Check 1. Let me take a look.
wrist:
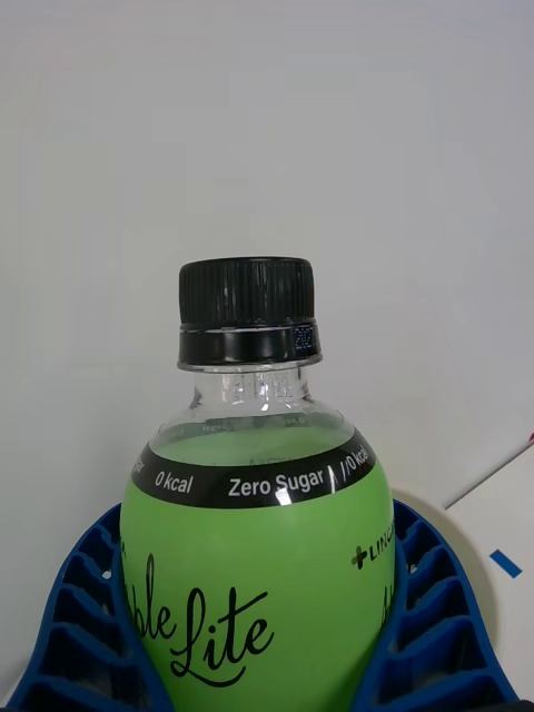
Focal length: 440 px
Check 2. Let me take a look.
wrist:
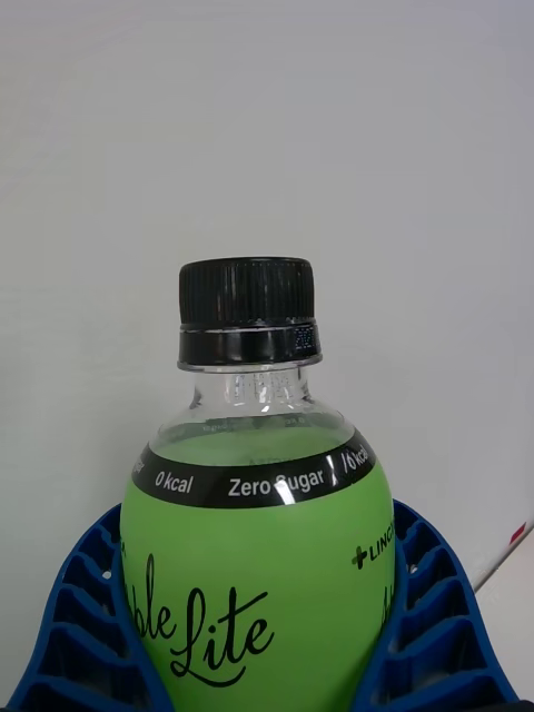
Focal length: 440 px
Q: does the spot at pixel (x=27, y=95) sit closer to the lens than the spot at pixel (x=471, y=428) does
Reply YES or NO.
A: YES
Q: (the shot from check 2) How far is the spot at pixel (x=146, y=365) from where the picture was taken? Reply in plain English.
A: I'd estimate 22.7 centimetres.
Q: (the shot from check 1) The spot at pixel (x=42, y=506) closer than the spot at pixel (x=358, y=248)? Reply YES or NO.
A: YES
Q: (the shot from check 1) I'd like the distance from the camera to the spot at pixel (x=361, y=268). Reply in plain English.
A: Close to 36.8 centimetres.
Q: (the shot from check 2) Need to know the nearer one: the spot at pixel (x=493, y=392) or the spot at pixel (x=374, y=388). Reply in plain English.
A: Going with the spot at pixel (x=374, y=388).
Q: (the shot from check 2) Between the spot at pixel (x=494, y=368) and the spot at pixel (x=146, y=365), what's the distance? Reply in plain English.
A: I get 34.8 centimetres.
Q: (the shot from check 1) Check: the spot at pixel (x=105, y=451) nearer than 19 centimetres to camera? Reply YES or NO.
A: NO
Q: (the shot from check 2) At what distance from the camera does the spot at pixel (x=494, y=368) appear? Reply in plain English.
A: The camera is 42.6 centimetres from the spot at pixel (x=494, y=368).
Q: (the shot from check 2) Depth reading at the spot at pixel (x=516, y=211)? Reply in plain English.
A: About 38.8 centimetres.
